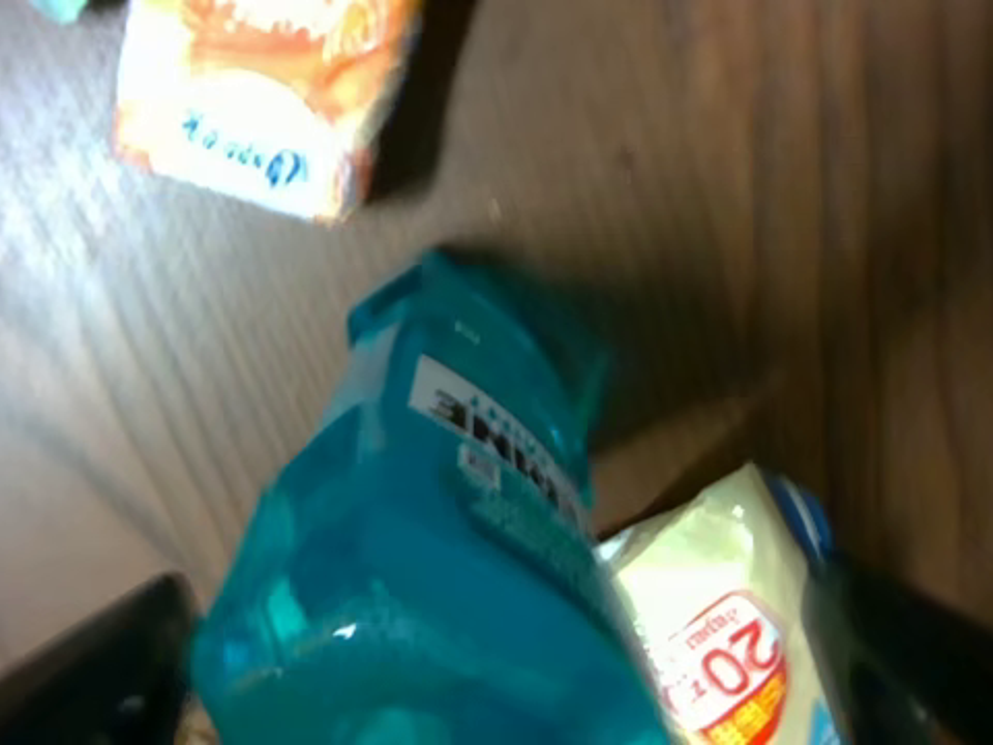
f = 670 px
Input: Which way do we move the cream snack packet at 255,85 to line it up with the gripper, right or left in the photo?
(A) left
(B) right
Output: B
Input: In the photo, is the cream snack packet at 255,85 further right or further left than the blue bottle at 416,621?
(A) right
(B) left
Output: B
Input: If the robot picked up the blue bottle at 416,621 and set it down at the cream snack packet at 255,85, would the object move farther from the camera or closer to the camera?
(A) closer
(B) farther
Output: B
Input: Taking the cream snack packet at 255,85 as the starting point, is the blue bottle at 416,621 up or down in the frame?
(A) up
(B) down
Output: B
